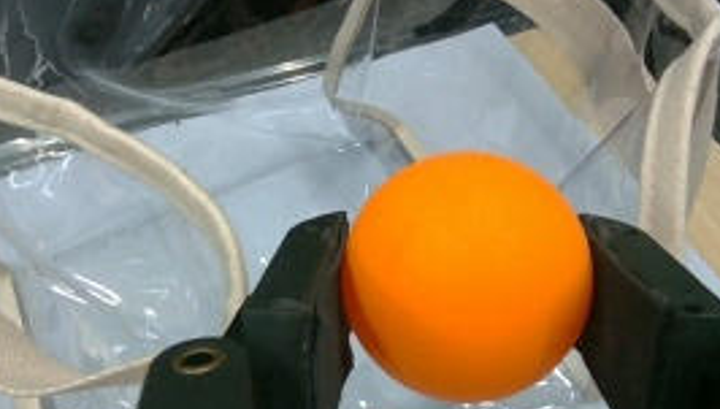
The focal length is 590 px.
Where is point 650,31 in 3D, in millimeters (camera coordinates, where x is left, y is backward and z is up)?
(-87, -171, 52)

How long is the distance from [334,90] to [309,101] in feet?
0.207

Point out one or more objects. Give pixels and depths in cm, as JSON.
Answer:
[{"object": "open bag", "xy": [177, 174], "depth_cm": 13.9}]

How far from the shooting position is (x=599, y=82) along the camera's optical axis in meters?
0.209

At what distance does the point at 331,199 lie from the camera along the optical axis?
36.0cm

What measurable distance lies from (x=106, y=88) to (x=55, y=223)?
12.0cm

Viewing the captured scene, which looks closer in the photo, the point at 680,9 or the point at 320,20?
the point at 680,9

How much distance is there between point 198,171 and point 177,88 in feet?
0.287

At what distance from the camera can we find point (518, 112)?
400 millimetres

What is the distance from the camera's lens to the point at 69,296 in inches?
12.70

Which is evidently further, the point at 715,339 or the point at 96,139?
the point at 96,139

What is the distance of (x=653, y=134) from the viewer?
128 millimetres

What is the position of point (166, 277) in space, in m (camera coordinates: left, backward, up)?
(0.105, -0.330, -0.040)

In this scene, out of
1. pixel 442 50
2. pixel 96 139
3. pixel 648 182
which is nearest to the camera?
pixel 648 182

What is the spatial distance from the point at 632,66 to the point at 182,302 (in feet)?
0.810

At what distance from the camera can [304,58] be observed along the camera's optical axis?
0.321 metres

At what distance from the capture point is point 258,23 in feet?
0.926

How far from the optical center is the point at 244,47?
0.290 metres
